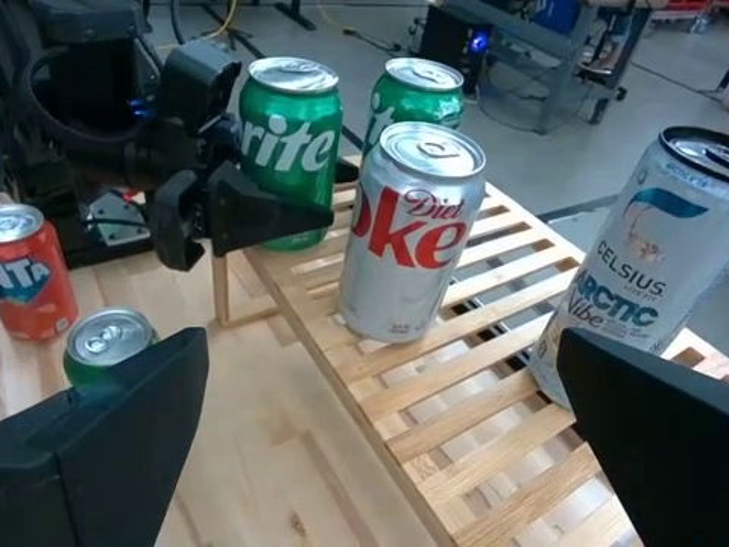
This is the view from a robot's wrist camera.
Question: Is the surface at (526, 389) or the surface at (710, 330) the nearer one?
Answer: surface at (526, 389)

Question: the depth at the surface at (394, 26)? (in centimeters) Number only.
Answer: 444.7

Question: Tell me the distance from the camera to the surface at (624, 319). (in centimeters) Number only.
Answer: 24.2

